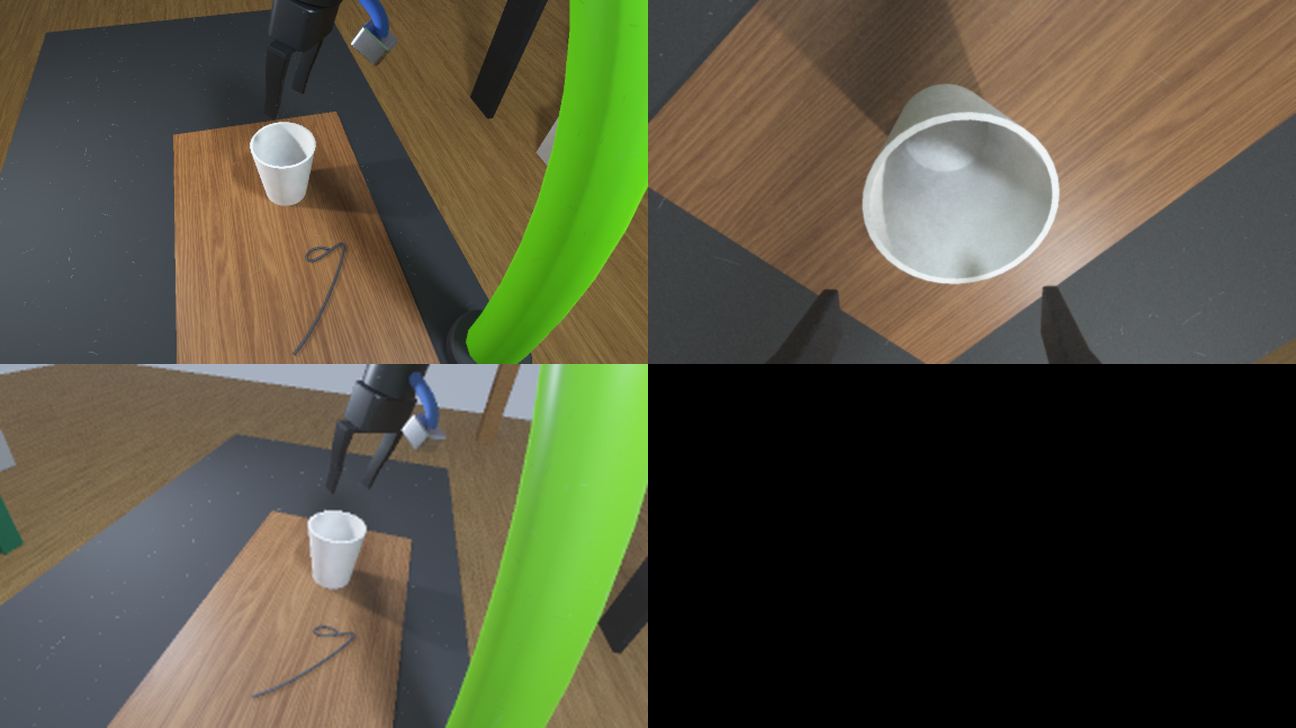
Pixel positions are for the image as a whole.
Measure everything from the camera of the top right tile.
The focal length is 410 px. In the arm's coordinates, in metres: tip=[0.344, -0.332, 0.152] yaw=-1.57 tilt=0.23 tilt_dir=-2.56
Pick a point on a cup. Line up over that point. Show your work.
Cup: pixel (959, 190)
Spot straight below the gripper: (924, 138)
Offset right in the image ≈ 0.020 m
Offset up in the image ≈ -0.028 m
Image right, in the arm's axes = (cos(yaw), sin(yaw)) = (cos(-1.57), sin(-1.57)) = (0.001, -1.000)
Image up, in the arm's axes = (-sin(yaw), cos(yaw)) = (1.000, 0.001)
Move = offset right · image right + offset up · image up = 0.020 · (0.001, -1.000) + (-0.028) · (1.000, 0.001) = (-0.028, -0.020) m
Target = tip + move = (0.344, -0.332) + (-0.028, -0.020) = (0.316, -0.352) m
Distance to move = √((-0.028)² + (-0.020)²) = 0.034 m
Lined up before the move (within 0.02 m)? 0.034 ≥ 0.02, so no
